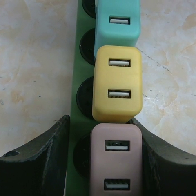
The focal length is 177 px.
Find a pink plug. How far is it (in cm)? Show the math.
Pixel: (115, 163)
Edges: (89, 159), (142, 159)
Apparent size = 142 - 89 = 53 px
Physical size ≈ 2.6 cm
Distance = focal length · physical size / apparent size = 177 · 2.6 / 53 = 8.7 cm
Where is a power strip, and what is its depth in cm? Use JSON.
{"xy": [81, 71], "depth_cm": 14.5}
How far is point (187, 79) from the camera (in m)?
0.188
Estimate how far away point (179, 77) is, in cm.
18.8
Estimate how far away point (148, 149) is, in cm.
8.3
